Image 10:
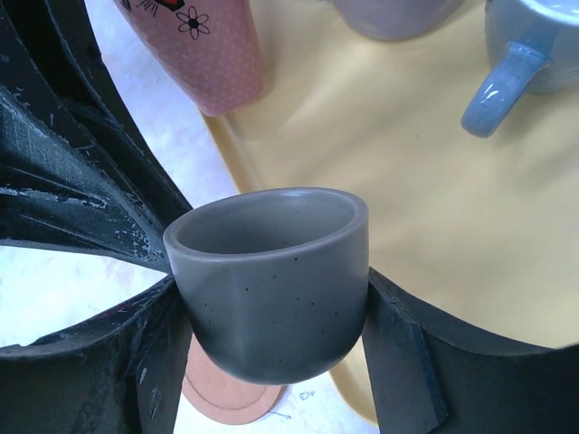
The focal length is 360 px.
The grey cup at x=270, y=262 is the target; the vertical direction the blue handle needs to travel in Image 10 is down.
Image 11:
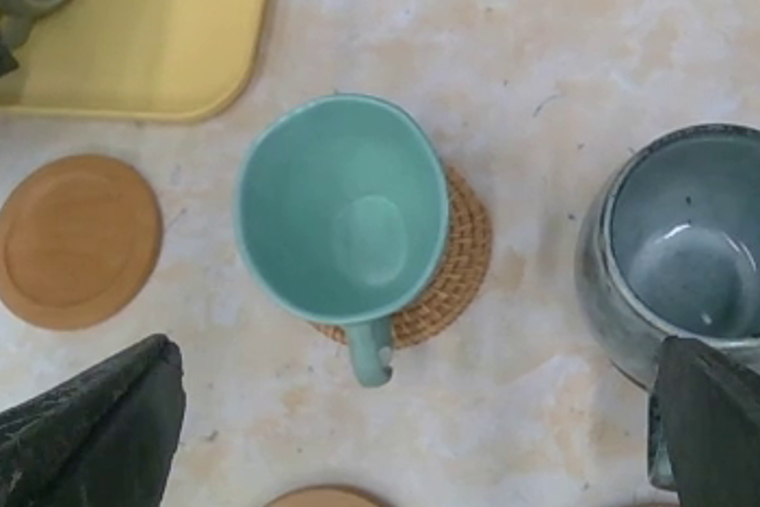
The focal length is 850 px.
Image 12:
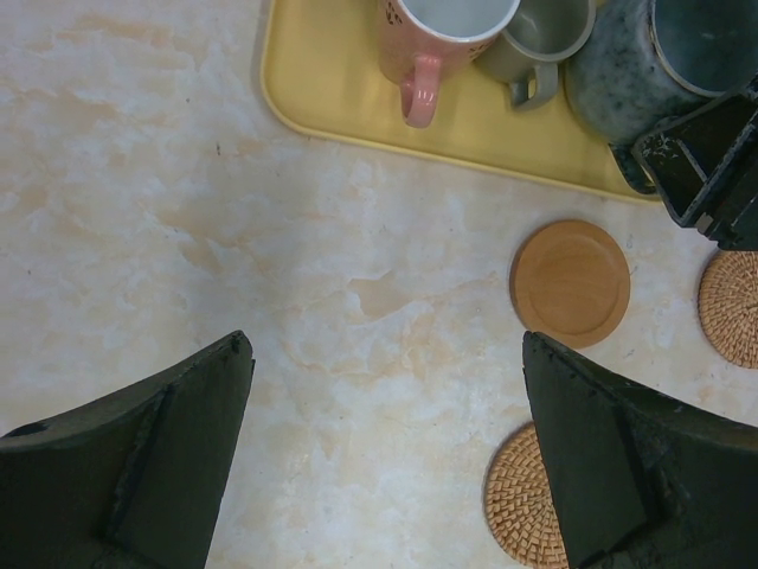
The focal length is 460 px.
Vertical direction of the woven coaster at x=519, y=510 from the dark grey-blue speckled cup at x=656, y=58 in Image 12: down
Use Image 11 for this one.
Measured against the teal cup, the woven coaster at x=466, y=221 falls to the right in the image.
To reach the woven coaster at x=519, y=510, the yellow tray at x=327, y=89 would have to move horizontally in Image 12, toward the right.
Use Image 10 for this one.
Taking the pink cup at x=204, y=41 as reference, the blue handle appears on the right side in the photo.
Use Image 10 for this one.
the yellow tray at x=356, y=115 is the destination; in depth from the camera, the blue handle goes farther
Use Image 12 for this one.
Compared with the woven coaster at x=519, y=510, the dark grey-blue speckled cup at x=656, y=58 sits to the right in the photo.
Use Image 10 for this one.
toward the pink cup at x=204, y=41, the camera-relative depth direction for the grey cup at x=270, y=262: farther
